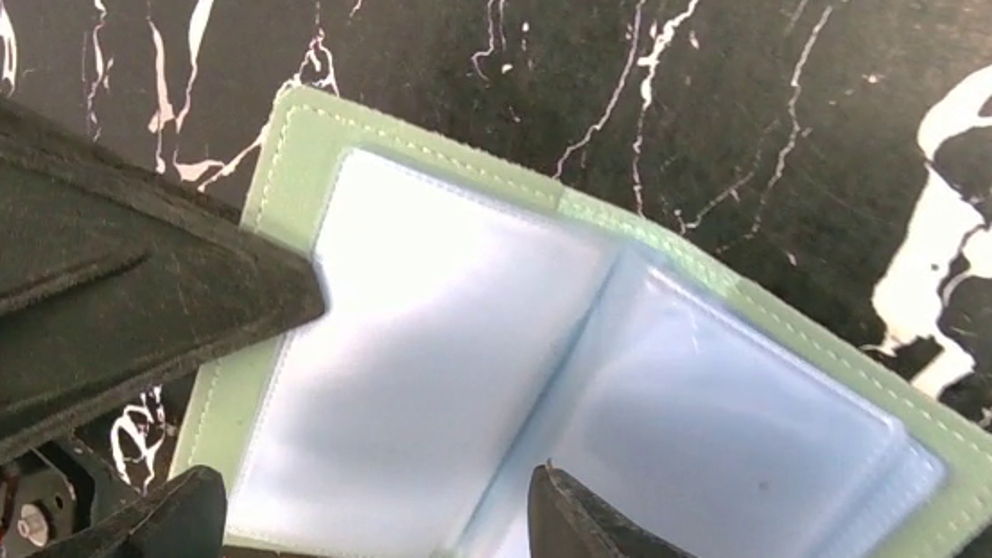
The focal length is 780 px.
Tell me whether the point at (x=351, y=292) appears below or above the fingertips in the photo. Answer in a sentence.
The point at (x=351, y=292) appears above the fingertips in the photo.
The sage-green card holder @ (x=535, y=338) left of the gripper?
No.
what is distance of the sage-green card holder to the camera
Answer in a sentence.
Measured from the camera, the sage-green card holder is 0.163 m away.
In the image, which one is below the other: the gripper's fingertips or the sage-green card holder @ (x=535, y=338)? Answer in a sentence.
The gripper's fingertips appear below the sage-green card holder @ (x=535, y=338) in the image.
